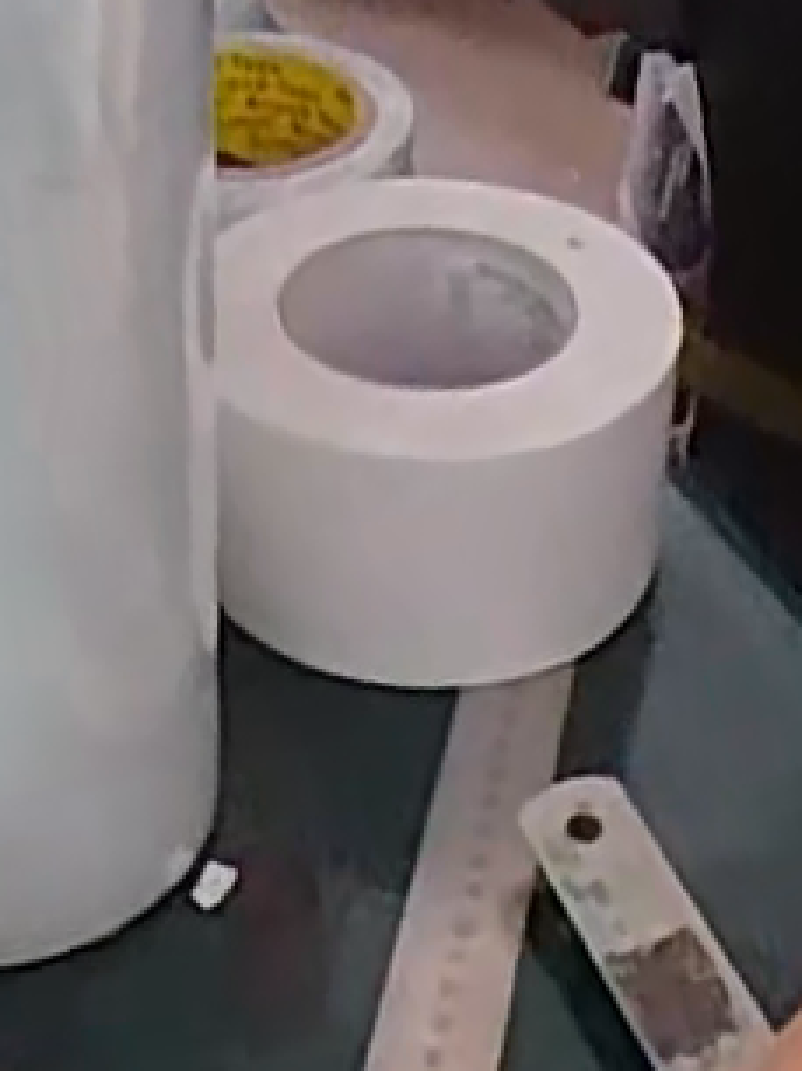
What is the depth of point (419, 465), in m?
0.543
